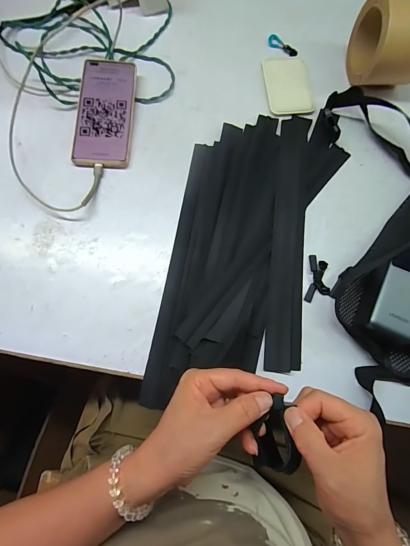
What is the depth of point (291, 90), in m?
0.456
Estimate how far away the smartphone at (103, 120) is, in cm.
42.4
